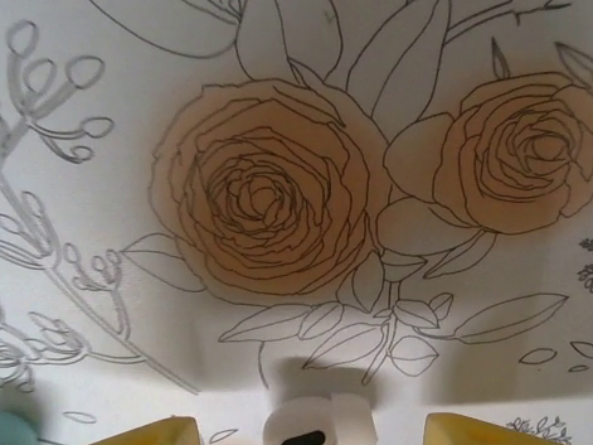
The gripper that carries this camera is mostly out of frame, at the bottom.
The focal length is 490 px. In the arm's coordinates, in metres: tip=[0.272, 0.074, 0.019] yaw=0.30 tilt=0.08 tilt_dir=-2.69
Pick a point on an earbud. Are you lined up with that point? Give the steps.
Earbud: at (315, 433)
Spot straight below the gripper: (312, 438)
Gap right in the image ~ 0.001 m
Gap up in the image ~ 0.002 m
Image right, in the arm's axes = (cos(yaw), sin(yaw)) = (cos(0.30), sin(0.30)) = (0.955, 0.296)
Image up, in the arm's axes = (-sin(yaw), cos(yaw)) = (-0.296, 0.955)
Move = gap right * image right + gap up * image up = 0.001 * (0.955, 0.296) + 0.002 * (-0.296, 0.955) = (0.000, 0.002) m
Goal = tip + move = (0.272, 0.074) + (0.000, 0.002) = (0.272, 0.076) m
Distance to move = sqrt(0.000**2 + 0.002**2) = 0.002 m
Lined up (within 0.02 m)? 0.002 < 0.02, so yes
